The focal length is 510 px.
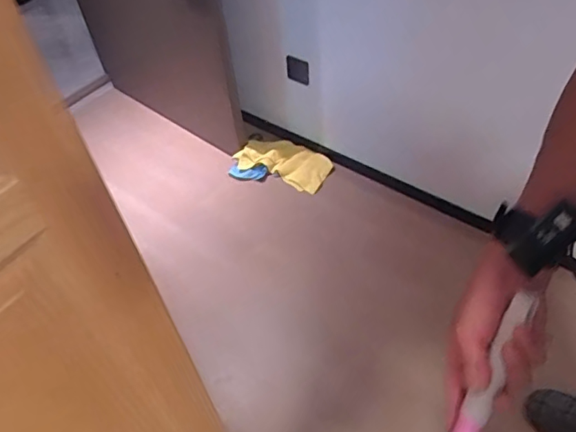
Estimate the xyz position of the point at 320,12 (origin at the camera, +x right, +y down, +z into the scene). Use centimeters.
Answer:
(9.5, -59.3, 148.9)

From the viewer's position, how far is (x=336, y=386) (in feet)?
4.612

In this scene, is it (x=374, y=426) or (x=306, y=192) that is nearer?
(x=374, y=426)

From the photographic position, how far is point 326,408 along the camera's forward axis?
136.6 cm

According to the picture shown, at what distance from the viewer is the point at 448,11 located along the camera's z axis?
171.0 centimetres

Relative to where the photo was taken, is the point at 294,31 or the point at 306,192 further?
the point at 306,192

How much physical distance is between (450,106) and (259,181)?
0.770 metres

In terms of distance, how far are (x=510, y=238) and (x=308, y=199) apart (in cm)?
139.8

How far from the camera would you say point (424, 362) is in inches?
54.97

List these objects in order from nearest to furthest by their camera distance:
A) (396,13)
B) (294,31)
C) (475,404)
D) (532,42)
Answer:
1. (475,404)
2. (294,31)
3. (396,13)
4. (532,42)

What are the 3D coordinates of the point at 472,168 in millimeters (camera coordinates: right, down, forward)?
(724, -188, 2007)

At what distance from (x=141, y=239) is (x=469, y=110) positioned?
1.291 meters

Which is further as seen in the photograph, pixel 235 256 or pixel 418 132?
pixel 418 132

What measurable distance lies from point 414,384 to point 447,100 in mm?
1059

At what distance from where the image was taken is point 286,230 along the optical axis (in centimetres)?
177.5

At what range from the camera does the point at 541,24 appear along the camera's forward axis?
5.945ft

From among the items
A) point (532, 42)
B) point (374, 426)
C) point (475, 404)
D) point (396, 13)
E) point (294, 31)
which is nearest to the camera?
point (475, 404)

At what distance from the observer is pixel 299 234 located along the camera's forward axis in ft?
5.742

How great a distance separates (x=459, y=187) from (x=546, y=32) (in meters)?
0.628

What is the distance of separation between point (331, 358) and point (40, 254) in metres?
1.155

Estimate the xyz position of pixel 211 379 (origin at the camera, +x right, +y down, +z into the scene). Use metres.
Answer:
(-0.211, 0.453, 1.413)

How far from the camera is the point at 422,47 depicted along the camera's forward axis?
1.755 m

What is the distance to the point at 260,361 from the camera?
146.2 cm
